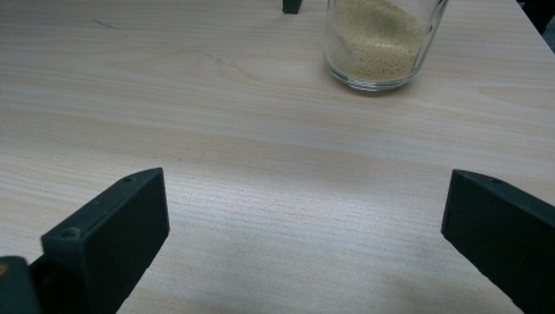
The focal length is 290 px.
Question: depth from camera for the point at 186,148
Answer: 5.4 inches

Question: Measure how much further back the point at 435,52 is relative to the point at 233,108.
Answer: 1.0 inches

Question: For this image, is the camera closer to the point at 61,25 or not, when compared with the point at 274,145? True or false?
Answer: false

